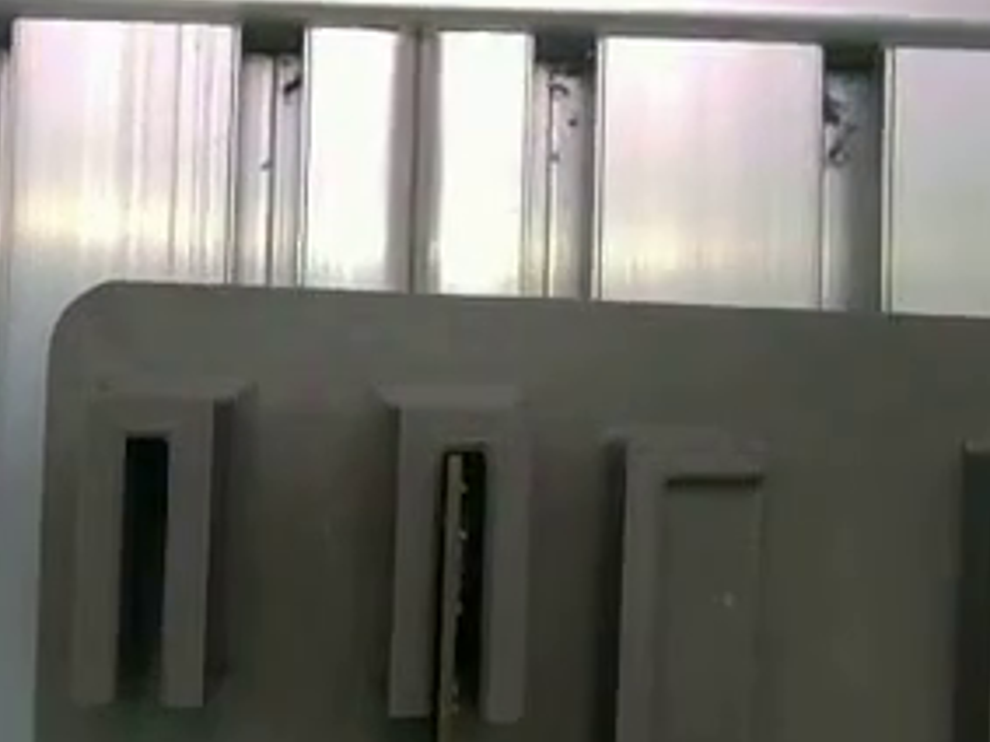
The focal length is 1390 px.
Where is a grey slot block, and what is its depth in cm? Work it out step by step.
Position in the image: (687, 652)
Edges: (618, 672), (754, 675)
Span in pixels = √((754 - 618)² + (675 - 672)²) = 136 px
Real span ≈ 1.7 cm
Distance = focal length · real span / span in pixels = 1390 · 1.7 / 136 = 17.4 cm
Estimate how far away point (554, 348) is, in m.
0.180
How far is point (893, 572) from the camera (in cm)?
17.9
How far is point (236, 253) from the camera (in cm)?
19.0
